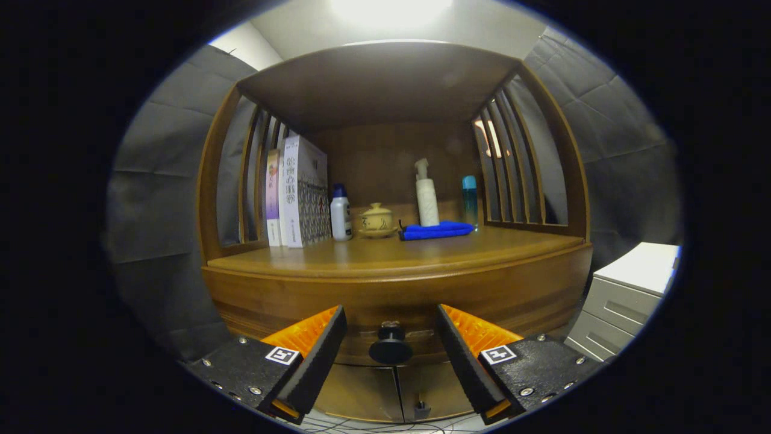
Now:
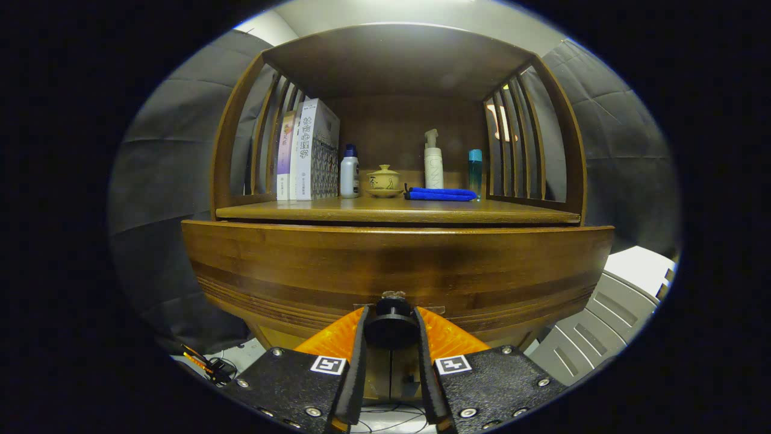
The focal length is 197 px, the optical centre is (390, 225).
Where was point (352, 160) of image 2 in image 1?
[341, 201]
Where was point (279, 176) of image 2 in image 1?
[268, 222]
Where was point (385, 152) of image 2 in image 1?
[376, 184]
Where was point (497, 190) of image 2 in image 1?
[494, 214]
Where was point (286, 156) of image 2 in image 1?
[273, 200]
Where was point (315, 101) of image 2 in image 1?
[297, 139]
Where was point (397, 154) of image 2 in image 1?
[388, 184]
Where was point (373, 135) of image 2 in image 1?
[362, 168]
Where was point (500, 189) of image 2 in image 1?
[498, 213]
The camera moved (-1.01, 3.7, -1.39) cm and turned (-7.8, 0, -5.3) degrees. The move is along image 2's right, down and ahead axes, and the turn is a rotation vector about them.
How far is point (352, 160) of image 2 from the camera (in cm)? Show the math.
In image 1: (341, 201)
Lens distortion: too large to triangulate
Estimated depth ≈ 40.1 cm
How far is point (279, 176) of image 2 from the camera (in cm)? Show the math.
In image 1: (268, 222)
Lens distortion: too large to triangulate
Estimated depth ≈ 36.1 cm
